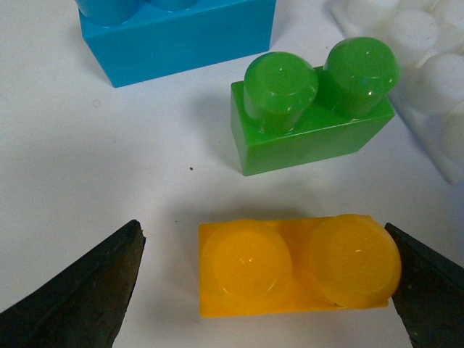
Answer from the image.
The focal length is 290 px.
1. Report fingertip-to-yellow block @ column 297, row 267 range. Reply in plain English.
About 19 millimeters.
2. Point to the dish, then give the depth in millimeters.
I can't spot any dish.
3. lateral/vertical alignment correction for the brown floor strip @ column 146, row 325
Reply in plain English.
I can't find the brown floor strip in this picture.
